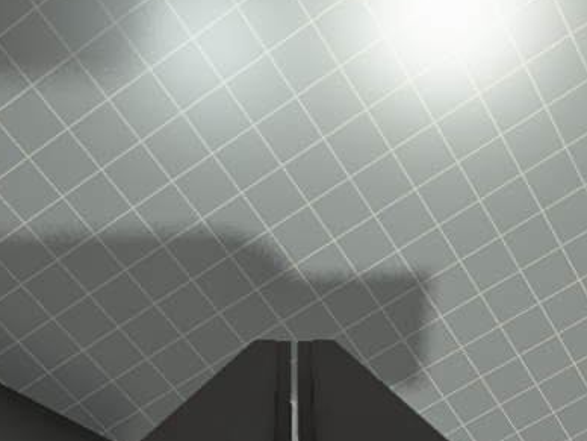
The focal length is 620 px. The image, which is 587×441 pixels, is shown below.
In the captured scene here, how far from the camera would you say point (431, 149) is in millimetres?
106

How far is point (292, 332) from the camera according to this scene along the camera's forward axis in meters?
0.116

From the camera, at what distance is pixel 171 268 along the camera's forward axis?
110 mm

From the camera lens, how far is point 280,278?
0.112 m

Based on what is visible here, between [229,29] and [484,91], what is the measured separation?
43 mm

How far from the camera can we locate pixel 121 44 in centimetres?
9.5

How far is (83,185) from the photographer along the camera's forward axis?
0.103 m

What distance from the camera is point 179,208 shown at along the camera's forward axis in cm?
10.6

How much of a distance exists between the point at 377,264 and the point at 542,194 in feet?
0.103

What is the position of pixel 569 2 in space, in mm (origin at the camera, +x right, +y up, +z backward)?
(44, 34, -99)

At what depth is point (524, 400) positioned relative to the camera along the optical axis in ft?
0.415

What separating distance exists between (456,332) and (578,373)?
28 millimetres

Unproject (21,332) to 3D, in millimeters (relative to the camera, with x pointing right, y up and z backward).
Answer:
(-50, -21, -112)

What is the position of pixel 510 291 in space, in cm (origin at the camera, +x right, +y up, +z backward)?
(4.1, -1.3, -11.7)

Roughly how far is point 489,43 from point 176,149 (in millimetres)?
54

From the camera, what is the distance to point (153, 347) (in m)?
0.115
